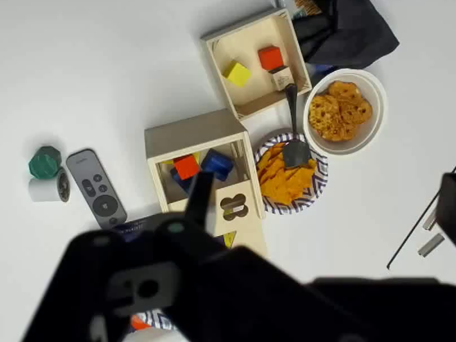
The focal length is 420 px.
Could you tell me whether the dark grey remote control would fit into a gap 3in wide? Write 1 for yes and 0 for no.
1
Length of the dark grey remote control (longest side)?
5.4in end to end.
